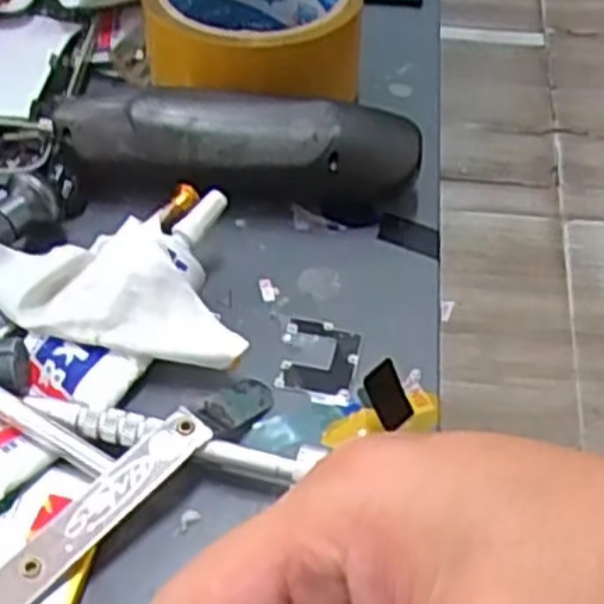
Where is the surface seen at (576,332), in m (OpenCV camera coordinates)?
(0.405, 0.044, 1.348)

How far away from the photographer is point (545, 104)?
1.855m

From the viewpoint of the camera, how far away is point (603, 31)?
202.7 cm

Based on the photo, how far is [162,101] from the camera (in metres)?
0.371

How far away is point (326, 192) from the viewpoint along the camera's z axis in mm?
371

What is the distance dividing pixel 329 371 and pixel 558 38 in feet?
6.435

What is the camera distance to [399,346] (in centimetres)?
32.8

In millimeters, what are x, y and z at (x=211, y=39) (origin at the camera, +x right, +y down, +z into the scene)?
(-36, -106, 380)

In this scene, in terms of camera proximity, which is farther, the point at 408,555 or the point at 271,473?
the point at 271,473

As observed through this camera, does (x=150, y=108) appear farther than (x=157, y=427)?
Yes

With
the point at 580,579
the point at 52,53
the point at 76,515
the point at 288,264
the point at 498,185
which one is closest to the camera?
the point at 580,579

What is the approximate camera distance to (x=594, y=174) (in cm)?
165.6

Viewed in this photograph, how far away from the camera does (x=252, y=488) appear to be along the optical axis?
0.945 ft

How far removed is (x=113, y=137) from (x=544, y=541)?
0.248m

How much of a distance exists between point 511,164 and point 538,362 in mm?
524

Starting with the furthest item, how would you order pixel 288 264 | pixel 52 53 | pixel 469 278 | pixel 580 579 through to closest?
pixel 469 278
pixel 52 53
pixel 288 264
pixel 580 579

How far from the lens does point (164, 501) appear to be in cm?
28.3

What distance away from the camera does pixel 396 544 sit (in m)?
0.187

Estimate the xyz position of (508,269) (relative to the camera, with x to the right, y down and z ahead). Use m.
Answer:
(0.331, -0.053, 1.477)

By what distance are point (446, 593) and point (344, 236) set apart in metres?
0.206

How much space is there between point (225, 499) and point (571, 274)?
48.15 inches

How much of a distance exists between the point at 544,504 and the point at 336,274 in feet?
0.576

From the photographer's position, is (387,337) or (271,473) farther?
(387,337)
